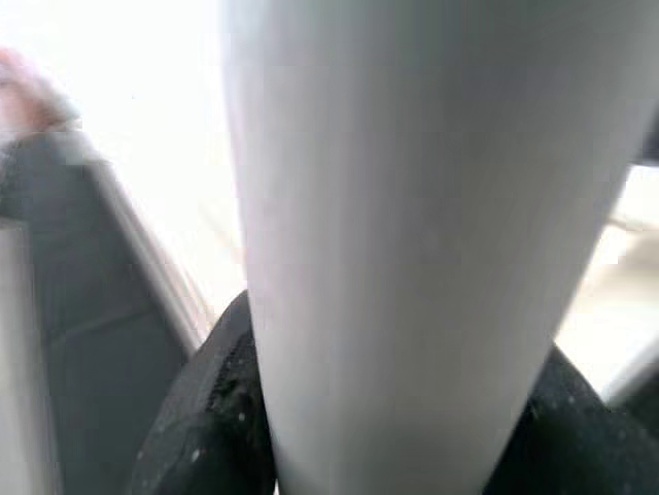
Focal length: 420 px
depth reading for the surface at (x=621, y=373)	22.6 centimeters
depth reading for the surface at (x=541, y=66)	3.9 centimeters
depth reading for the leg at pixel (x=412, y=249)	4.7 centimeters
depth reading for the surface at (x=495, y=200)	4.5 centimeters
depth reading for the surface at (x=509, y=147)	4.2 centimeters
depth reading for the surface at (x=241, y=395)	6.0 centimeters
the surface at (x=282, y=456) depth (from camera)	6.1 centimeters
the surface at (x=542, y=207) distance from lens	4.6 centimeters
